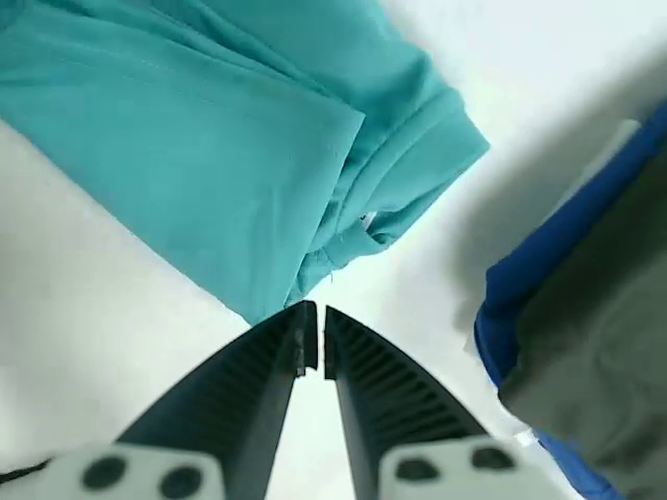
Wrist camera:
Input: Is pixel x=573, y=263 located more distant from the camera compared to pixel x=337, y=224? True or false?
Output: false
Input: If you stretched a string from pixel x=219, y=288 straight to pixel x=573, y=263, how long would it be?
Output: 14 centimetres
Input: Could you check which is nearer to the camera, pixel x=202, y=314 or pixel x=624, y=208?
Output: pixel x=624, y=208
